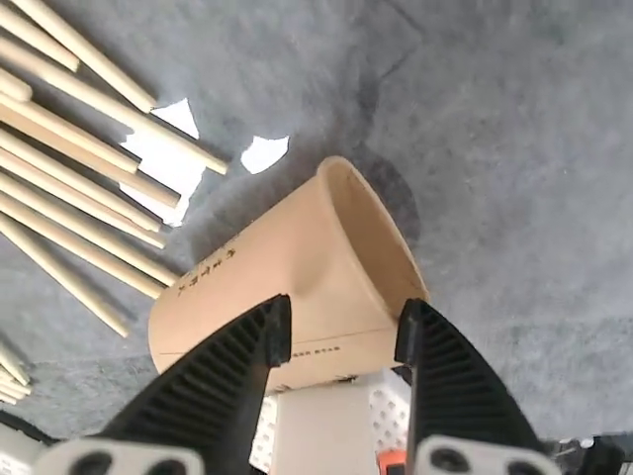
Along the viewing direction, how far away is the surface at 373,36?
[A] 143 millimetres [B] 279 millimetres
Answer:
[A]
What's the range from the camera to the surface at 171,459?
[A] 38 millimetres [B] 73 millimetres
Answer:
[B]
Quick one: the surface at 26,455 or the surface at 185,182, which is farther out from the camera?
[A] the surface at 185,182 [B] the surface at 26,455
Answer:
[B]
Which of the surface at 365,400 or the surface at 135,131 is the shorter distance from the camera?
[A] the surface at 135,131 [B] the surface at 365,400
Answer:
[A]
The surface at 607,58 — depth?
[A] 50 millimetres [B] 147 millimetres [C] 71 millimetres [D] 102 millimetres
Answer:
[B]
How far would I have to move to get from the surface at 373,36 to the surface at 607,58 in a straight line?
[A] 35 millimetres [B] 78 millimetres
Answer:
[B]
